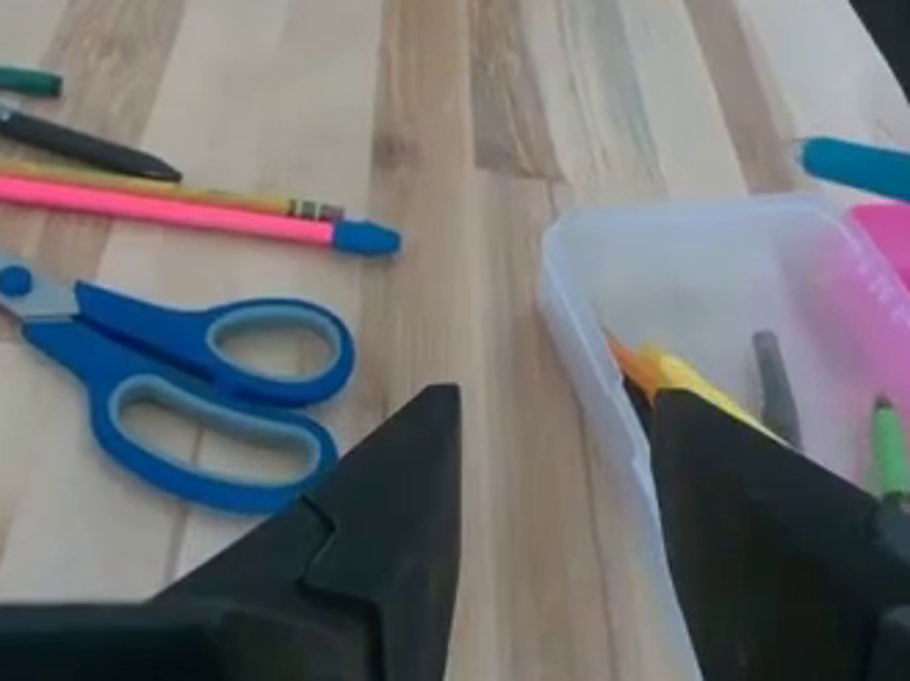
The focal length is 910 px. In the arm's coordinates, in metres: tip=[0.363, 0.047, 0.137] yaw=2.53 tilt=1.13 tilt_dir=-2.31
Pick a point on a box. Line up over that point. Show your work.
Box: pixel (640, 355)
Spot straight below the gripper: below the image
Error right in the image ≈ 0.087 m
Error up in the image ≈ 0.132 m
Image right, in the arm's axes = (cos(yaw), sin(yaw)) = (cos(2.53), sin(2.53)) = (-0.819, 0.574)
Image up, in the arm's axes = (-sin(yaw), cos(yaw)) = (-0.574, -0.819)
Move = error right × image right + error up × image up = 0.087 × (-0.819, 0.574) + 0.132 × (-0.574, -0.819) = (-0.147, -0.058) m
Goal = tip + move = (0.363, 0.047) + (-0.147, -0.058) = (0.216, -0.011) m
Length of the move = √((-0.147)² + (-0.058)²) = 0.158 m
Lined up before moving (within 0.02 m)? 0.158 ≥ 0.02, so no
